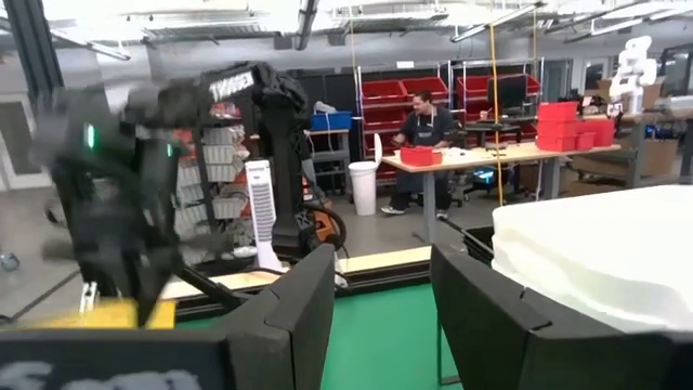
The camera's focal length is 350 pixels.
Q1. At what distance from the camera does the point at (236, 143) appear? Reply in plain English.
A1. Approximately 2.64 m.

Q2. What's the depth of the point at (523, 181) in this frame? Reply in plain English.
A2. Approximately 3.43 m.

Q3. Depth to the point at (632, 83), please. Reply in plain English.
A3. It's roughly 2.65 m from the lens.

Q4. What depth would a depth sensor at the camera report for the point at (97, 59)? Reply in plain English.
A4. Estimated at 4.56 m.

Q5. how far is it the point at (236, 143) to the point at (513, 39)
Reply in plain English.
A5. Estimated: 3.81 m.

Q6. Distance of the point at (352, 271) from the lens? Reply in plain English.
A6. That's 0.76 m.

Q7. distance camera the point at (172, 249)
Reply in plain English.
A7. Around 0.37 m.

Q8. What's the range from the camera to the point at (513, 39)? Reply in plain English.
A8. 4.43 m, roughly.

